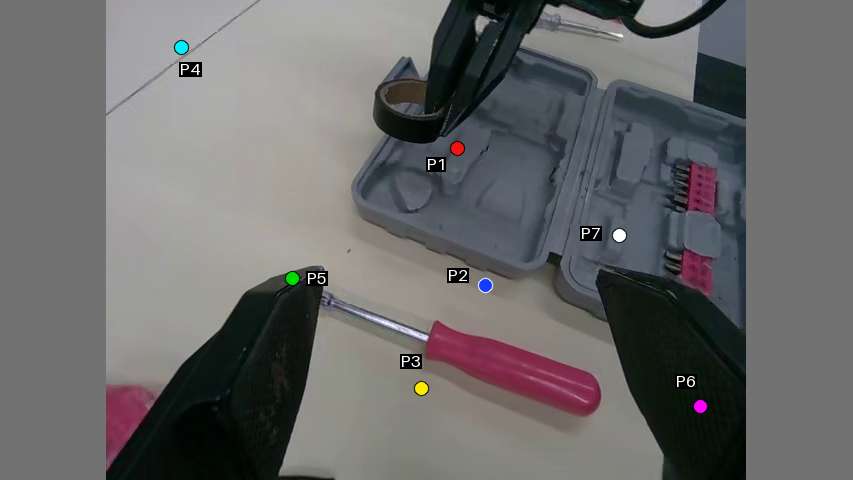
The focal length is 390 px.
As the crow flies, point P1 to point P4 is 24 cm.
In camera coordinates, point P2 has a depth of 22 cm.
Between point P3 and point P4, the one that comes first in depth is point P3.
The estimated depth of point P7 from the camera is 24 cm.
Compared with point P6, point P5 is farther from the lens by 2 cm.
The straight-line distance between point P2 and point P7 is 9 cm.
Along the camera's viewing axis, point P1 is 26 cm out.
